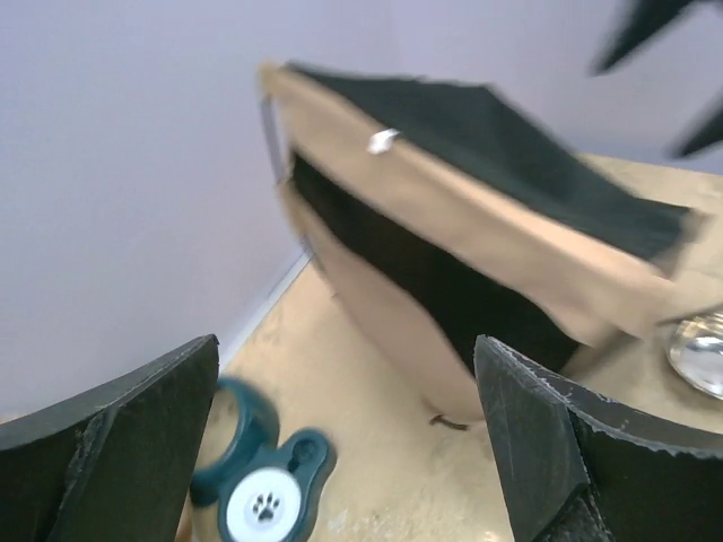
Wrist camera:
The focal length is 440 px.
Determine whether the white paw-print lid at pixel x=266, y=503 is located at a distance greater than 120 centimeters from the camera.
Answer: Nope.
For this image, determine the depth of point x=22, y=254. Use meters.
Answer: I'd say 0.454 meters.
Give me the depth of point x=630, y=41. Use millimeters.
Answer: Point x=630, y=41 sits about 300 millimeters away.
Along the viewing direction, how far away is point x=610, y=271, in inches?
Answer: Somewhere near 9.1 inches.
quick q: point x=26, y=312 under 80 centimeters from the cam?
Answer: Yep.
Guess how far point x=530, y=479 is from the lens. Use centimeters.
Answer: 9.9 centimeters or so.
